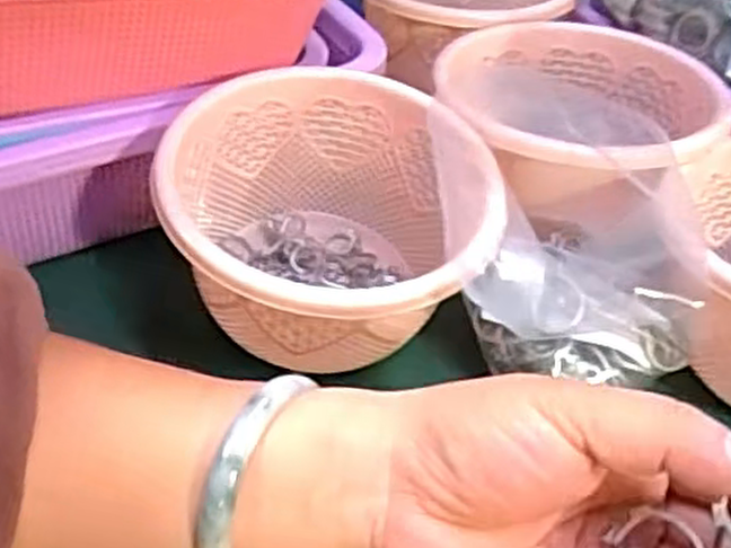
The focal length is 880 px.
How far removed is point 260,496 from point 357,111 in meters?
0.229

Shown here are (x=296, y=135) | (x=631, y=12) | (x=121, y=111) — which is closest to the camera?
(x=121, y=111)

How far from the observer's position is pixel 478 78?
50.7 centimetres

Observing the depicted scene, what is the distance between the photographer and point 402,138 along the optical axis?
43.9 cm

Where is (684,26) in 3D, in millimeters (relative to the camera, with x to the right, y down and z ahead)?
(182, -143, 505)

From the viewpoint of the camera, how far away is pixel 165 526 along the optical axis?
0.890ft

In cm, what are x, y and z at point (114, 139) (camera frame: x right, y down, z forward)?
(-11.5, -6.2, 39.4)

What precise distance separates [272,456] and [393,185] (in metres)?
0.219

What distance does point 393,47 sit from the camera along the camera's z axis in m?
0.562

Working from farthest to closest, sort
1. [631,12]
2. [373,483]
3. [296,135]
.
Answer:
[631,12], [296,135], [373,483]

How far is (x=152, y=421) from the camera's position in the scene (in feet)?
0.898

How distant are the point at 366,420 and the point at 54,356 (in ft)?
0.366

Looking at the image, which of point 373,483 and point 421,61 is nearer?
point 373,483

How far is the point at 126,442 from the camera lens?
0.270 m

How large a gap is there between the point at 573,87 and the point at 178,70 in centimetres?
23.6

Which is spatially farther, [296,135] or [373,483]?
[296,135]

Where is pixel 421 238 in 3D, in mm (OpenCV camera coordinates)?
(28, -19, 453)

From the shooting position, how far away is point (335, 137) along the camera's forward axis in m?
0.450

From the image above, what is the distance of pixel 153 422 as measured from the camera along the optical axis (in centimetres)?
27.4

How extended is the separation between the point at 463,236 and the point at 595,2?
26.9 cm

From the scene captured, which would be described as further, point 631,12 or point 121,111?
point 631,12

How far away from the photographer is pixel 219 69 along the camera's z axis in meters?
0.426

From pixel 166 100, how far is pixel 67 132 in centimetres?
5.2
